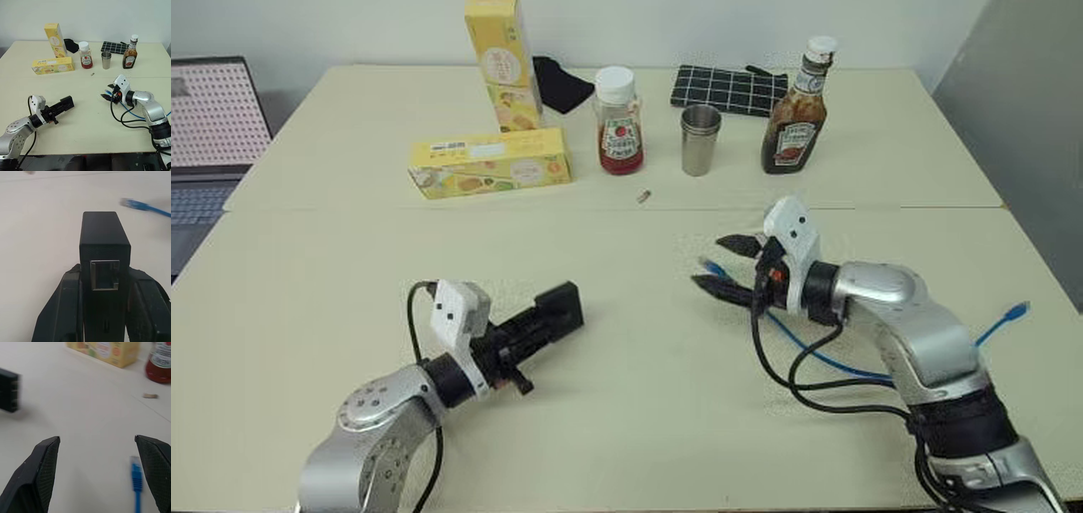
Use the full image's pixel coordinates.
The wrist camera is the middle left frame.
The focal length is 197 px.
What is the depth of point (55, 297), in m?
0.072
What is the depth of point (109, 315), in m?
0.083
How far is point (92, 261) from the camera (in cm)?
7.7
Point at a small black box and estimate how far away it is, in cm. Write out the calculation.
Position in the image: (104, 265)
Endpoints: (81, 279), (128, 279)
Span in the image = 128 − 81 = 47 px
Actual span ≈ 1.9 cm
Distance = focal length × actual span ÷ span in the image = 197 × 1.9 ÷ 47 = 8.0 cm
